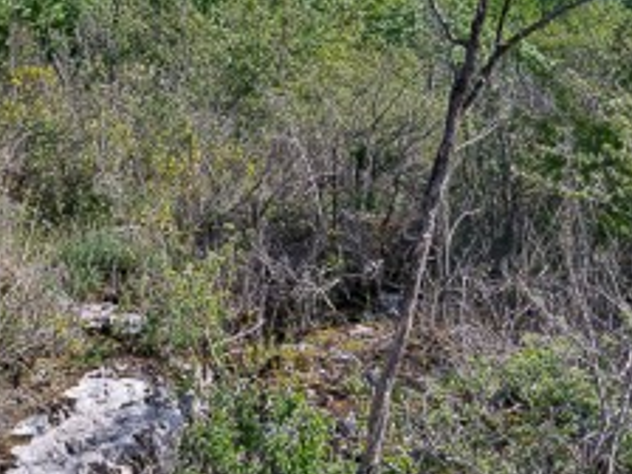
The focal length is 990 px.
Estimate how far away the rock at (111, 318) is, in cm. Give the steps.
Opposite edges: (77, 312), (144, 327)
Physical size ≈ 39.0 cm
Apparent size = √((144 - 77)² + (327 - 312)²) = 69 px
Depth = focal length · physical size / apparent size = 990 · 39.0 / 69 = 559.6 cm
